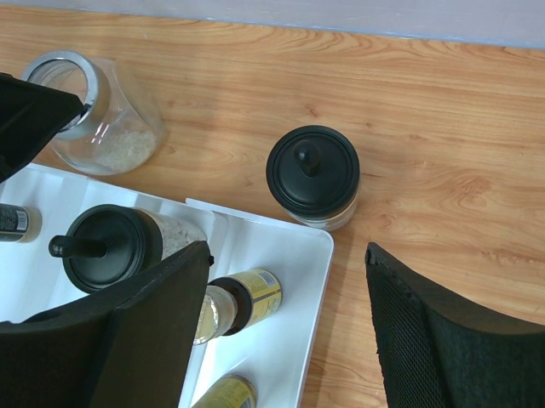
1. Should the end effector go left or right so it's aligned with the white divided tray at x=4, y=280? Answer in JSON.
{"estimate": "left"}
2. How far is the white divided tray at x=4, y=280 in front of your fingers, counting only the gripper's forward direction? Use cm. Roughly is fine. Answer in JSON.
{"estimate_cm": 10}
